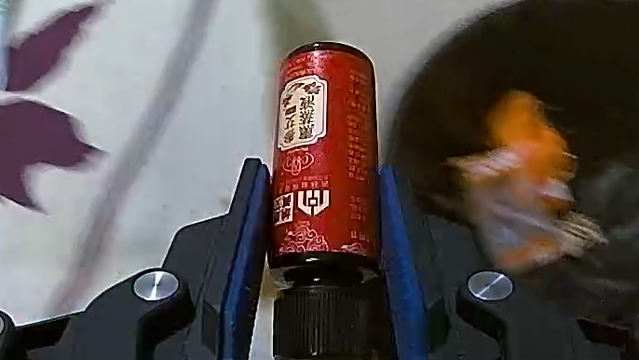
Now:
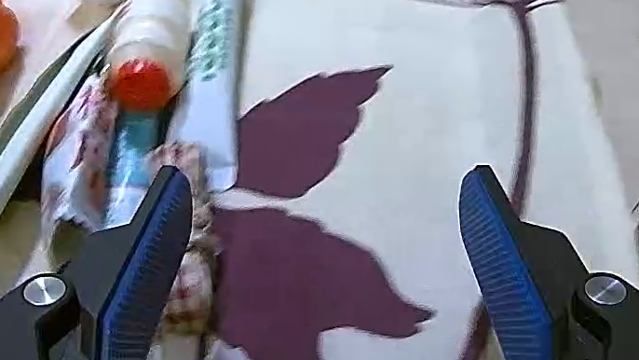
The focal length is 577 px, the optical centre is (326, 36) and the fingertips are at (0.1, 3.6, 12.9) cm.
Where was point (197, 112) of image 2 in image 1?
out of view
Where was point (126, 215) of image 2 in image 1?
out of view
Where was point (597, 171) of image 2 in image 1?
[242, 51]
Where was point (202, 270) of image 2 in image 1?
out of view
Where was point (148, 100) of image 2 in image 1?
out of view
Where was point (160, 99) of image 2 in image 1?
out of view
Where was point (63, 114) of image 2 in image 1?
out of view
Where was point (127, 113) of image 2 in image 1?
out of view
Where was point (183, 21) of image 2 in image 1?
out of view
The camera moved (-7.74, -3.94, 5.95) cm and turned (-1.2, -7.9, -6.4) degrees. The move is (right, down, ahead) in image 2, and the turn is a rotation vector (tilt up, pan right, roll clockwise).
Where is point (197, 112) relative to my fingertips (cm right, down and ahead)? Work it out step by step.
In image 1: out of view, so can't triangulate
Depth ~ 17.4 cm
Right of the camera = (x - centre x) * depth / focal length = (197 - 326) * 17.4 / 577 = -3.9 cm
Down from the camera = (y - centre y) * depth / focal length = (112 - 36) * 17.4 / 577 = 2.3 cm
From the fingertips = (right, down, depth) - fingertips = (-3.9, 2.3, 17.4) - (0.1, 3.6, 12.9) = (-4.0, -1.3, 4.5) cm
Between the fingers? no
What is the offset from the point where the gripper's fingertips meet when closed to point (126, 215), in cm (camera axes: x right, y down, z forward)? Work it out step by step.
In image 1: out of view, so can't triangulate
Depth ~ 14.6 cm
Right of the camera ~ -5.5 cm
Down from the camera ~ 4.9 cm
From the fingertips = (right, down, depth) - fingertips = (-5.5, 4.9, 14.6) - (0.1, 3.6, 12.9) = (-5.6, 1.3, 1.7) cm
Between the fingers? no
